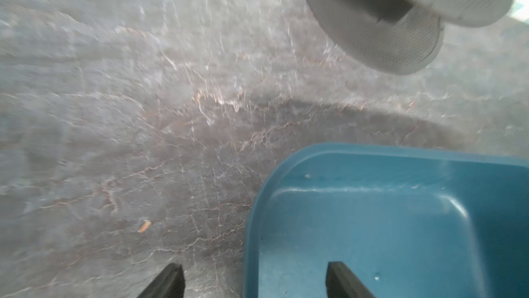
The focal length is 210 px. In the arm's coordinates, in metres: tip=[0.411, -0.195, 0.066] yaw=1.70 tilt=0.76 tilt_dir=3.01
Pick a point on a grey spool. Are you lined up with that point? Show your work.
Grey spool: pixel (396, 44)
Going straight down, the gripper lands at: (231, 254)
Offset right in the picture ~ 0.179 m
Offset up in the picture ~ 0.200 m
Picture right, in the arm's axes = (cos(yaw), sin(yaw)) = (cos(1.70), sin(1.70)) = (-0.129, 0.992)
Picture up, in the arm's axes = (-sin(yaw), cos(yaw)) = (-0.992, -0.129)
Move = offset right * picture right + offset up * picture up = 0.179 * (-0.129, 0.992) + 0.200 * (-0.992, -0.129) = (-0.221, 0.152) m
New position = tip + move = (0.411, -0.195) + (-0.221, 0.152) = (0.190, -0.043) m
Length of the move = sqrt((-0.221)**2 + 0.152**2) = 0.268 m
Lined up (within 0.02 m)? 0.268 >= 0.02, so no
